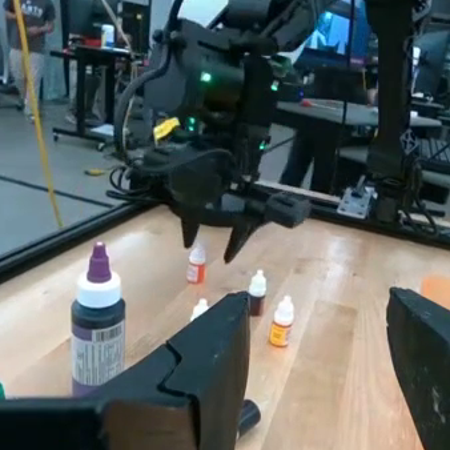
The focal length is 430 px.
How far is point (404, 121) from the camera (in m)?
0.656
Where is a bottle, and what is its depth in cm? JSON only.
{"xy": [99, 312], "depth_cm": 27.7}
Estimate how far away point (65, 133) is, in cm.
472.9
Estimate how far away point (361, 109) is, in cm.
135.7
